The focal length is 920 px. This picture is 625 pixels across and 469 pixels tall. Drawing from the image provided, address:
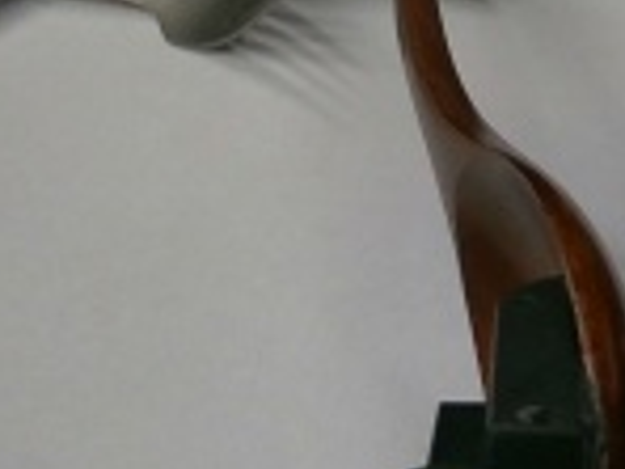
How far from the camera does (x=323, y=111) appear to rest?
0.213m

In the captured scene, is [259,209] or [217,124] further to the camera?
[217,124]

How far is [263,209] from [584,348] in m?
0.124

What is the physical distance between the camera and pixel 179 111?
0.752 ft

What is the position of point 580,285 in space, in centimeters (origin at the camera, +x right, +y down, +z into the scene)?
(2.6, 0.5, 8.8)

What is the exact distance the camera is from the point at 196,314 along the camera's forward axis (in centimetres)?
19.0

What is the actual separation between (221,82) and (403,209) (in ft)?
0.215

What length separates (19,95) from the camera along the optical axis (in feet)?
0.829

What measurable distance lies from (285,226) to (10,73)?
102mm

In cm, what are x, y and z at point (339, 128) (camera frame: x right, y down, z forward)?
(0.7, -2.3, 20.8)

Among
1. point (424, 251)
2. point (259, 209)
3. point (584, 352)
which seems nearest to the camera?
point (584, 352)

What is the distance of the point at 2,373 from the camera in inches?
7.83

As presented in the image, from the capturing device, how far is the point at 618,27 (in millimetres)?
198

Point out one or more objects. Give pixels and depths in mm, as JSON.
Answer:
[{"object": "brown wooden spoon", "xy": [453, 137], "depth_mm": 130}]

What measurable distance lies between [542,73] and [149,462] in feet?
0.368

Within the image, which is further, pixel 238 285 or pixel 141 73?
pixel 141 73

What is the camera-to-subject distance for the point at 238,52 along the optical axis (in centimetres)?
23.5

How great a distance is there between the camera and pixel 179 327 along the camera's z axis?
19.0cm
